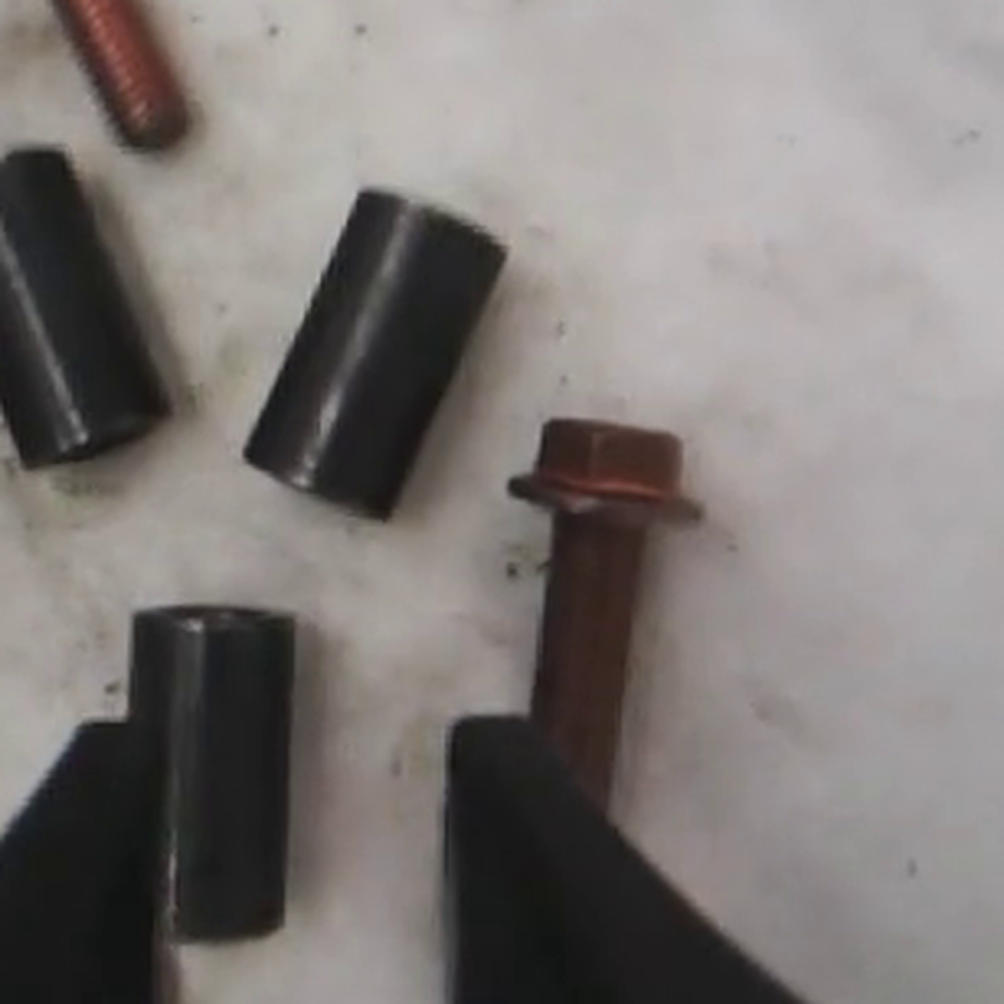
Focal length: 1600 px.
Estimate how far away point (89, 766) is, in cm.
10.4
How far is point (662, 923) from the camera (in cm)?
8.7
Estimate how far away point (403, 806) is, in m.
0.179
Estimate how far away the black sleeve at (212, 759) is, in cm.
16.1
